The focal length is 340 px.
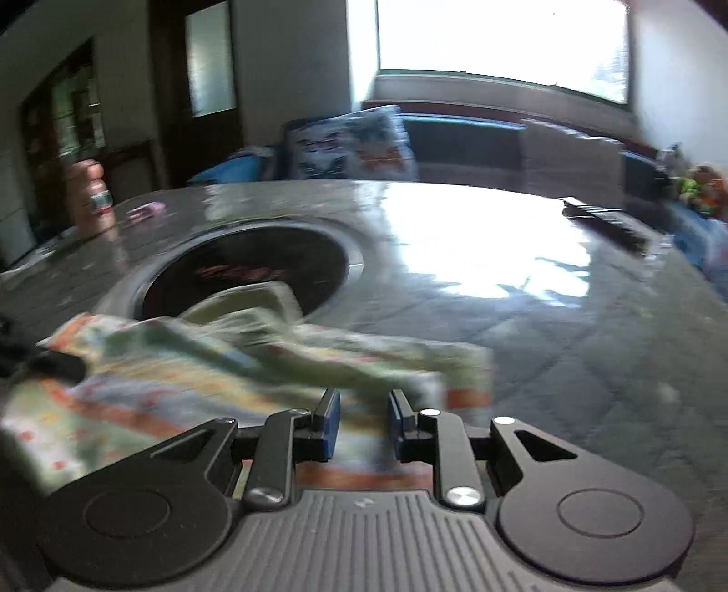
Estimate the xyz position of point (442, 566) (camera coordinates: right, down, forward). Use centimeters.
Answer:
(1.1, 3.7, 3.9)

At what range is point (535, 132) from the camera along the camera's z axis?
1.427 m

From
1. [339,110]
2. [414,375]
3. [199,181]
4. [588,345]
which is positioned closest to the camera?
[414,375]

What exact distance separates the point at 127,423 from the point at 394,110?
1899 millimetres

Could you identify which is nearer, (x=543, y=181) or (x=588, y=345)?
(x=588, y=345)

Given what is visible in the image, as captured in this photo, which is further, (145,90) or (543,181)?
(145,90)

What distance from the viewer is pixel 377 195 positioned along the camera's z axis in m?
0.515

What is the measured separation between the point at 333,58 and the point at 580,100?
182.3 cm

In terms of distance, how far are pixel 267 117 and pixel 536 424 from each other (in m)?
2.349

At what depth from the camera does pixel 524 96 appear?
1.904 m

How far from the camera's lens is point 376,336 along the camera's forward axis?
0.738 ft

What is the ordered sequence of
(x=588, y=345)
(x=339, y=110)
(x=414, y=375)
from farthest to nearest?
(x=339, y=110), (x=588, y=345), (x=414, y=375)

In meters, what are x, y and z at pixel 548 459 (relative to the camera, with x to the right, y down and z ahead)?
(0.046, 0.036, 0.070)

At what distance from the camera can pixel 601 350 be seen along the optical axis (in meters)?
0.213

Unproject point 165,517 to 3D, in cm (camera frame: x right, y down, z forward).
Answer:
(-3.5, 3.5, 4.4)

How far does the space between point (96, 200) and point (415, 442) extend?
28.08 inches

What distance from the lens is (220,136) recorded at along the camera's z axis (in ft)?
7.264

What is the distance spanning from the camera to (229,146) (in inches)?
88.13

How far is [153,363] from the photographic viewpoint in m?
0.192

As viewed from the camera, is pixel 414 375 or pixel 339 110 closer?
pixel 414 375

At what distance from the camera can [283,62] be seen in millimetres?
1662

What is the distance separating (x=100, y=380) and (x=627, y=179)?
2.214 metres

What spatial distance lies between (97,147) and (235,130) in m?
1.634
